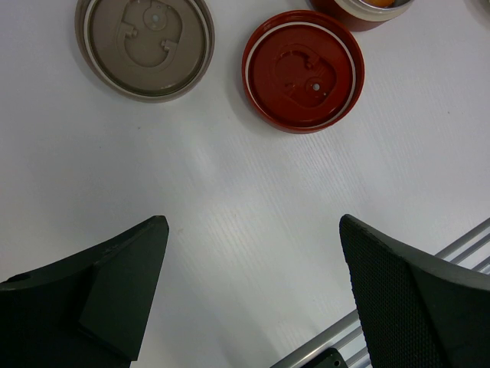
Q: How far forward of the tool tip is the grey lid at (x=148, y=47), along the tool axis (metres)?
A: About 0.186 meters
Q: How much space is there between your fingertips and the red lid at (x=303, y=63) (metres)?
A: About 0.207 meters
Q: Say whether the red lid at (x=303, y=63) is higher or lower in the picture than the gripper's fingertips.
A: Higher
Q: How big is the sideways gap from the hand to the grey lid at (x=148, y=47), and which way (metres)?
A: 0.094 meters to the left
